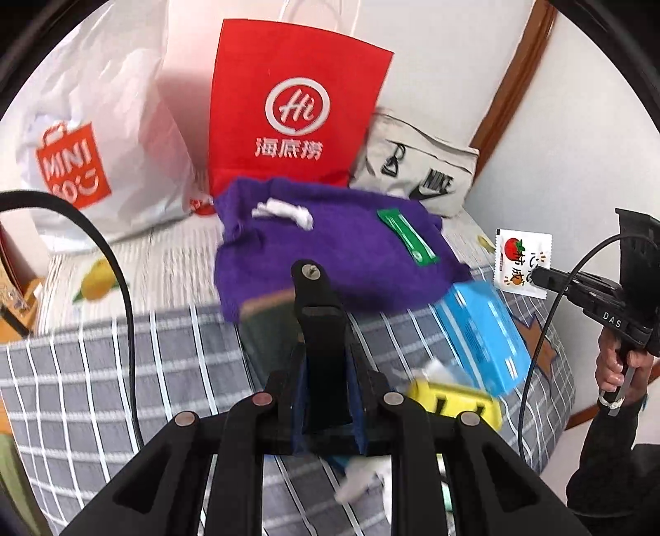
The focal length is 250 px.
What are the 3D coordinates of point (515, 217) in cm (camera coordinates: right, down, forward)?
(56.6, -20.4, 58.1)

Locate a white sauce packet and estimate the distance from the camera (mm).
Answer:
(522, 262), 191 mm

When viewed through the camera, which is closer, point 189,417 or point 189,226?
point 189,417

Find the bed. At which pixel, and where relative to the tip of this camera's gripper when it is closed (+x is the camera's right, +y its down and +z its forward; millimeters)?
(123, 330), offset (-189, 7, 49)

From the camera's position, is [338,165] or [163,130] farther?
[338,165]

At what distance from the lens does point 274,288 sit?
8.45 inches

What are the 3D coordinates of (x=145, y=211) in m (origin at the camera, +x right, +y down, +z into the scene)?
(-0.215, -0.090, 0.238)

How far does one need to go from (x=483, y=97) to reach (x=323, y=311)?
78.1 centimetres

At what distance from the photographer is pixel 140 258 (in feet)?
0.82

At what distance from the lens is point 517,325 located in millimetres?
377

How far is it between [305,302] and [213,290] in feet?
0.58

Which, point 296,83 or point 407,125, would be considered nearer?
point 296,83

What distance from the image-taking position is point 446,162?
43.5 cm

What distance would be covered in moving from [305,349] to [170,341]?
161mm

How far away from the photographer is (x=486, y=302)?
28.6 cm

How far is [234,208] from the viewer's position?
297 mm

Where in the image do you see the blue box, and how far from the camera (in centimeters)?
(482, 330), 26.3 centimeters

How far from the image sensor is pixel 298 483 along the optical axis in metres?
0.17

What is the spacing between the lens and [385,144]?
1.264 ft

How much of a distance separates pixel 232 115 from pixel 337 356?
0.31 m
